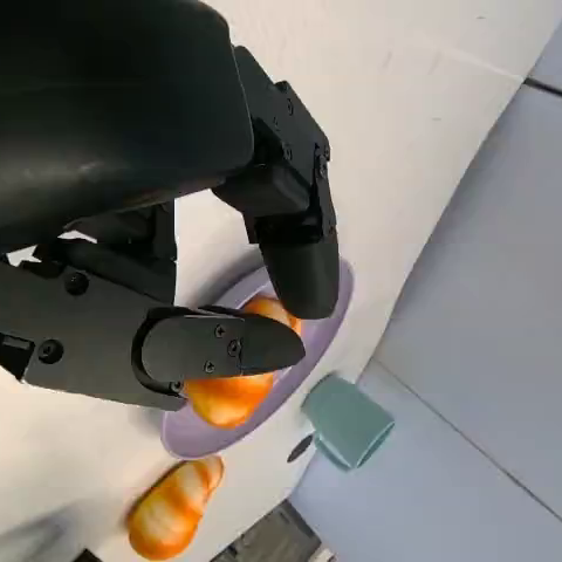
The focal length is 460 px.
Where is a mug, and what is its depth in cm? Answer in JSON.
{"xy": [348, 424], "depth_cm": 51.8}
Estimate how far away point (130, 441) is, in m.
0.331
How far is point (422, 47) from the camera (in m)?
0.297
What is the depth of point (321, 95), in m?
0.252
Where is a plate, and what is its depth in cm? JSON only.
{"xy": [320, 351], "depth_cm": 42.1}
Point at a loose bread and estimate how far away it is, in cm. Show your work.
Pixel: (171, 509)
Opposite edges: (146, 489), (202, 517)
Span in the image = √((202 − 146)² + (517 − 489)²) = 63 px
Real span ≈ 5.4 cm
Distance from the camera = focal length × real span ÷ span in the image = 460 × 5.4 ÷ 63 = 39.4 cm
